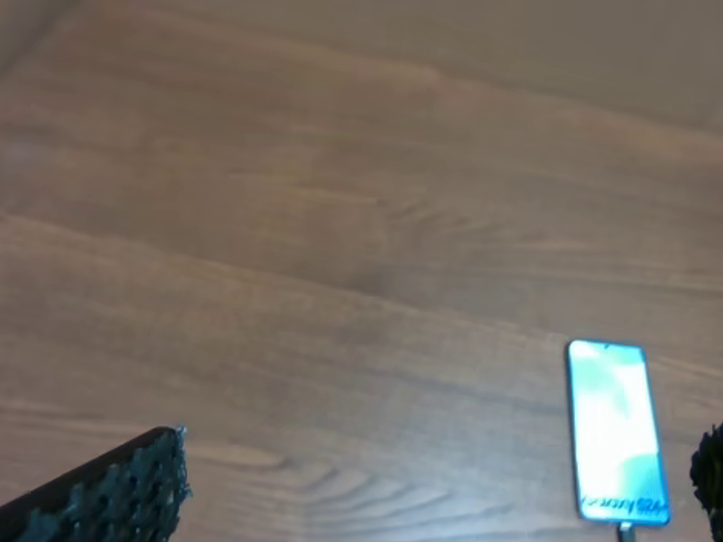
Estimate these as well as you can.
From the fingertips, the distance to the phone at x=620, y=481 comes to 383 mm.
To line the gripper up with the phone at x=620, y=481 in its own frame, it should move 160 mm right and 262 mm down.
